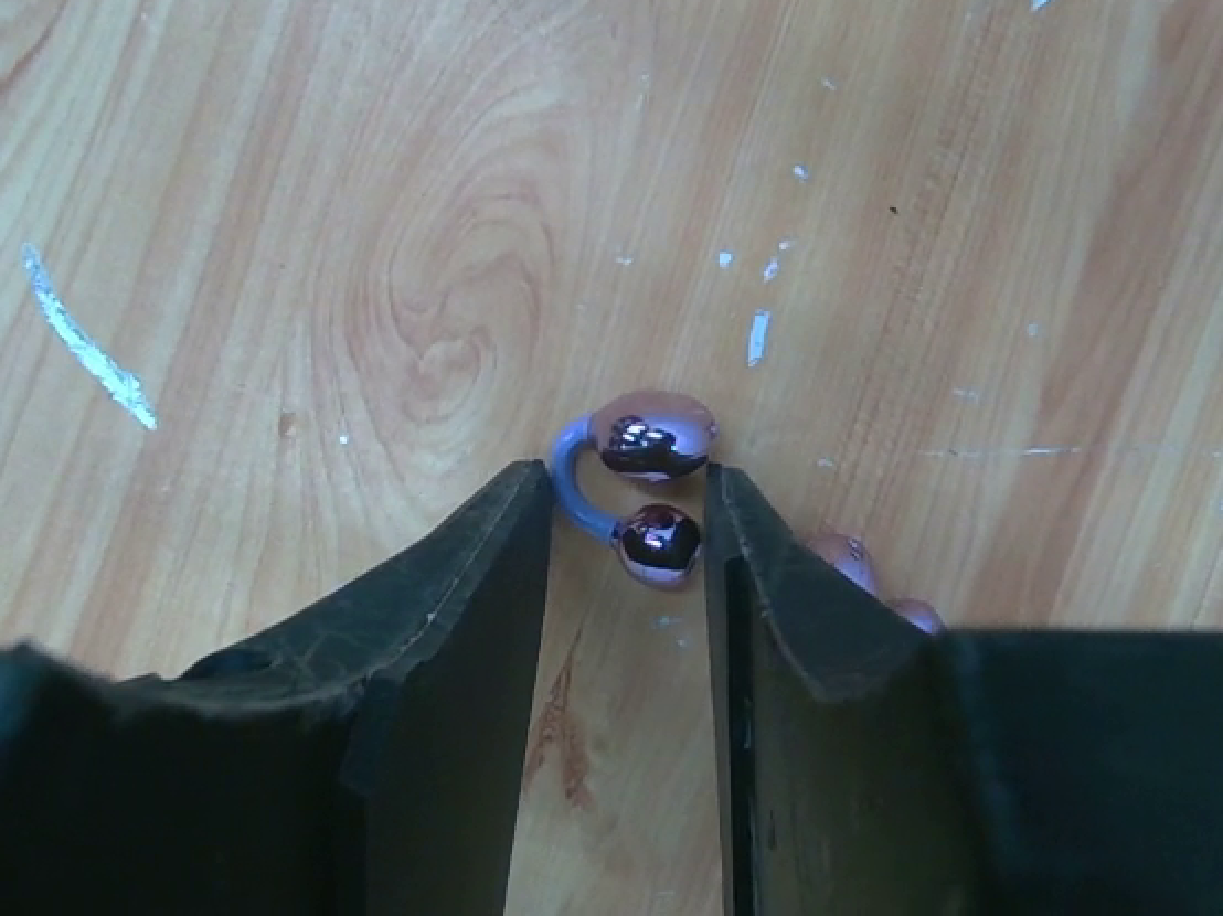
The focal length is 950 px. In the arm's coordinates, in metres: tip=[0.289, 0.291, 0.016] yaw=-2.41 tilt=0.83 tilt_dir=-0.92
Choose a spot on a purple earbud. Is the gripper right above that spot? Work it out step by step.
Purple earbud: pixel (654, 442)
Going straight down, the gripper lands at: (618, 492)
Offset right in the image ~ 0.005 m
Offset up in the image ~ 0.010 m
Image right, in the arm's axes = (cos(yaw), sin(yaw)) = (cos(-2.41), sin(-2.41)) = (-0.744, -0.668)
Image up, in the arm's axes = (-sin(yaw), cos(yaw)) = (0.668, -0.744)
Move = offset right * image right + offset up * image up = 0.005 * (-0.744, -0.668) + 0.010 * (0.668, -0.744) = (0.003, -0.011) m
Target = tip + move = (0.289, 0.291) + (0.003, -0.011) = (0.292, 0.280) m
Length of the move = sqrt(0.003**2 + (-0.011)**2) = 0.011 m
Lined up (within 0.02 m)? 0.011 < 0.02, so yes
